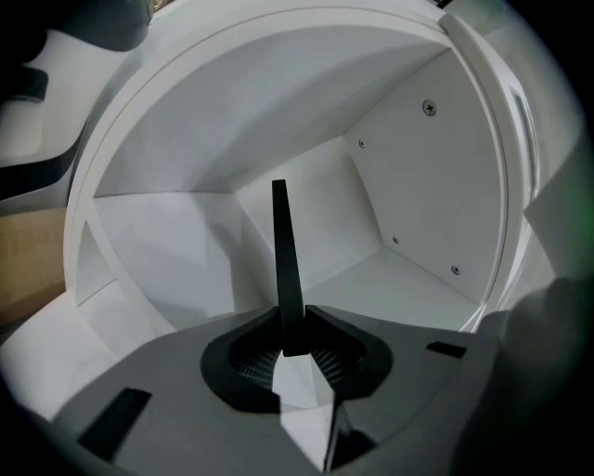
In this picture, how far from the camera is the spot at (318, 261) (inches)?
11.6
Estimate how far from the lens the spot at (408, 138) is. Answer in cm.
10.2
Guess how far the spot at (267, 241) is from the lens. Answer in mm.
273
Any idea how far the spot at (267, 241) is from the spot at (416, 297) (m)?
0.268
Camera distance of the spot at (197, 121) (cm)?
4.1
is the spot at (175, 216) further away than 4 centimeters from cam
Yes
